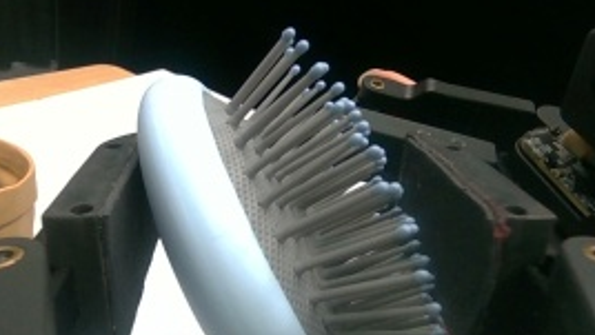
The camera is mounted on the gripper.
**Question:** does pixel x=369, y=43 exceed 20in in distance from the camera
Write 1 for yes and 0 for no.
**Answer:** 1

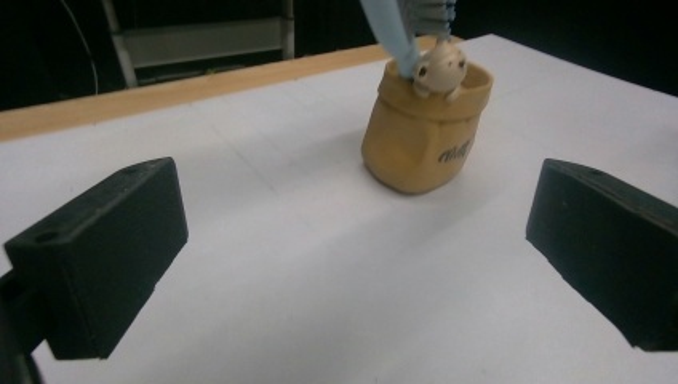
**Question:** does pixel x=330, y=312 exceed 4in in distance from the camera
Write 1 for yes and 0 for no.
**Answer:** 1

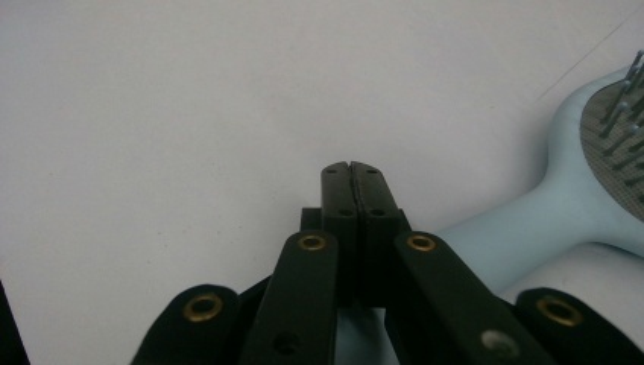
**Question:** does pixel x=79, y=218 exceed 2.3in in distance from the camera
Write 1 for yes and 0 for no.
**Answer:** 1

